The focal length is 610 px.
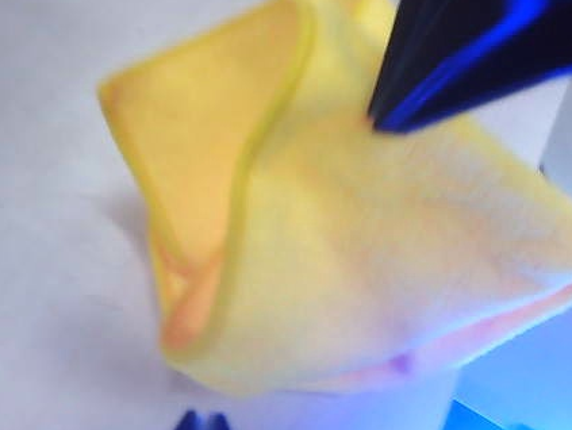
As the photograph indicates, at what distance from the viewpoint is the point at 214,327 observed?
17.6cm

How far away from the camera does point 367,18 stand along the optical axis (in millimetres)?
275

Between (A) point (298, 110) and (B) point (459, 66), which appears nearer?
(B) point (459, 66)

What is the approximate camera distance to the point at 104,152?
0.241 metres

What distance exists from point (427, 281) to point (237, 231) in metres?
0.067

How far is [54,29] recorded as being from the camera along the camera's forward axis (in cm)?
25.8

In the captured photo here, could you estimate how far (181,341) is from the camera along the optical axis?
0.183 meters

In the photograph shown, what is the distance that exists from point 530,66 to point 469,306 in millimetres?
101

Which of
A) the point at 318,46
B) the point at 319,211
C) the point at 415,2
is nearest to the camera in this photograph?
the point at 415,2

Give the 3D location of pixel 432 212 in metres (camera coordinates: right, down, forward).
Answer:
(0.046, -0.001, 0.195)

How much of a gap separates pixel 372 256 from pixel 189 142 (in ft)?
0.231

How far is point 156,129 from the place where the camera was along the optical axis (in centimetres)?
20.4

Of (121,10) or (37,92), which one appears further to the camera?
(121,10)

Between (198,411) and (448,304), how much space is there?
0.091m

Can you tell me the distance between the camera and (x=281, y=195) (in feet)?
0.593

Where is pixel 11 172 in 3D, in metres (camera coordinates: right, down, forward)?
(-0.104, -0.016, 0.229)

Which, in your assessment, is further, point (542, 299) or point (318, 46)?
point (542, 299)

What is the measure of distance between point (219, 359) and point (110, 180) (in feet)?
0.307

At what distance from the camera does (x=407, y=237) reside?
0.196 meters

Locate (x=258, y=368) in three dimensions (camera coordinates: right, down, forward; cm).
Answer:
(-0.8, 4.6, 18.7)

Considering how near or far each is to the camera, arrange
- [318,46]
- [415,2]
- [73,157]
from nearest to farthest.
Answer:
[415,2] < [318,46] < [73,157]

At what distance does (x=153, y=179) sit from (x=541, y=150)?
189mm

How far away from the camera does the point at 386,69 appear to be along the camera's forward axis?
5.60 inches
